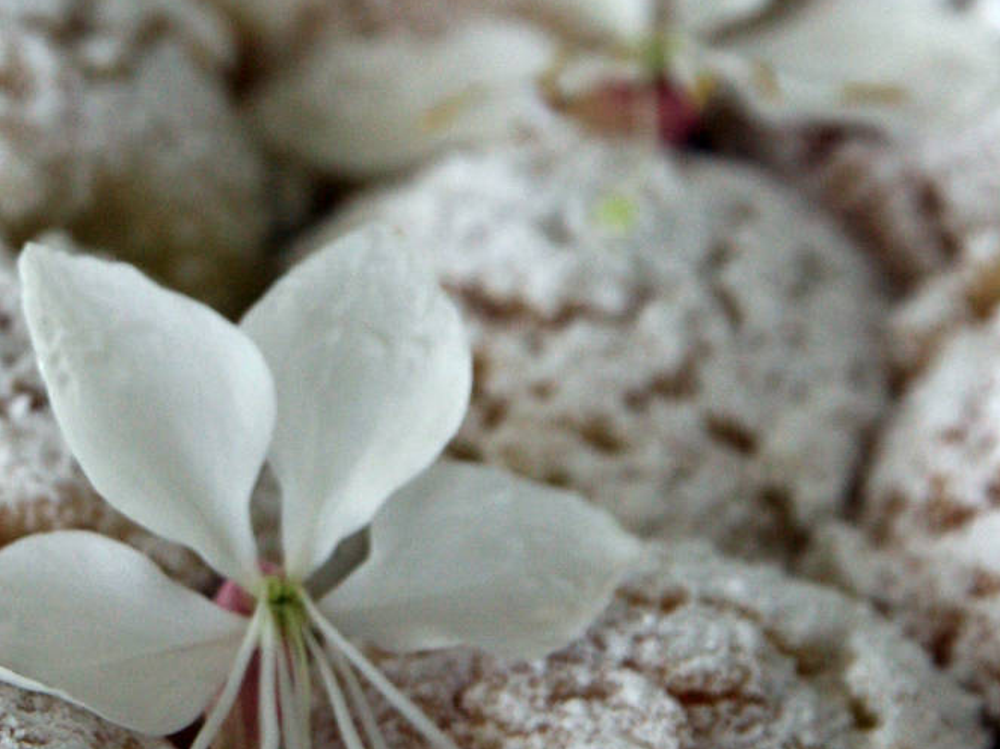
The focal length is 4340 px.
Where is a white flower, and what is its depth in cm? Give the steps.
Pixel: (638, 17)
Edges: (261, 97), (984, 29)
Size in the image = √((984 - 261)² + (97 - 29)²) = 726 px
Physical size ≈ 5.0 cm
Distance from the camera = focal length × physical size / size in the image = 4340 × 5.0 / 726 = 29.9 cm
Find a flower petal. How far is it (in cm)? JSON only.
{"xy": [86, 629], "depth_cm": 24.2}
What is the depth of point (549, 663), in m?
0.251
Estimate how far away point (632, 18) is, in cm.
29.6
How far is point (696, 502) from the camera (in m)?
0.271
